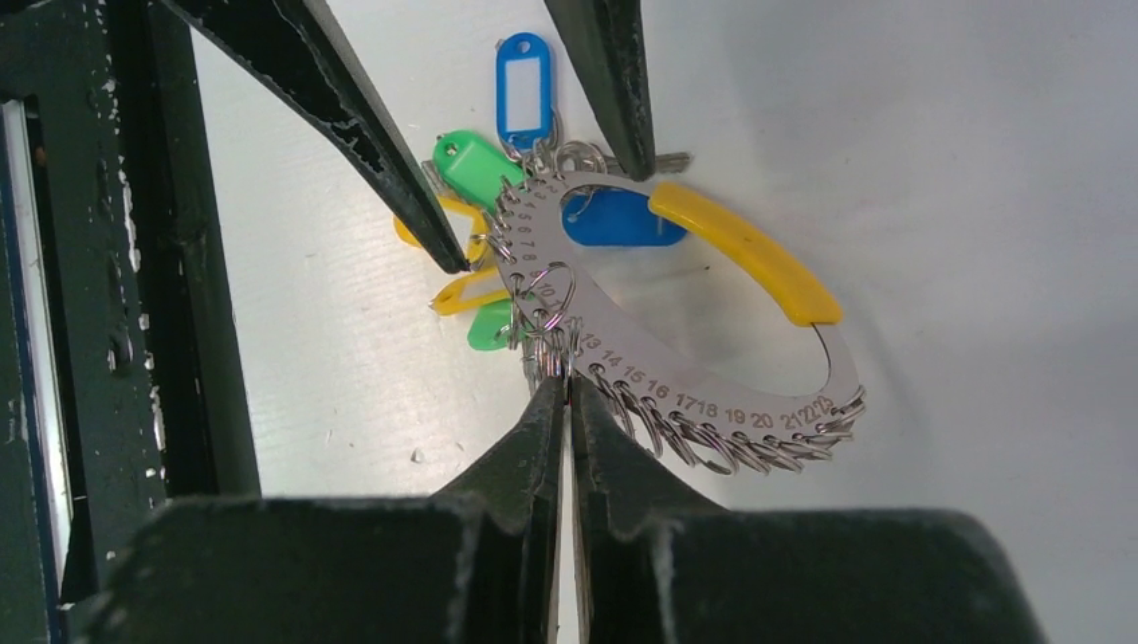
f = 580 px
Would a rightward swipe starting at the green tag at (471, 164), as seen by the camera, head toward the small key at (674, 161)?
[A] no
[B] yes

B

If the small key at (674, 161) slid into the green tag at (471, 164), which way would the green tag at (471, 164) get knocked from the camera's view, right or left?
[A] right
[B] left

B

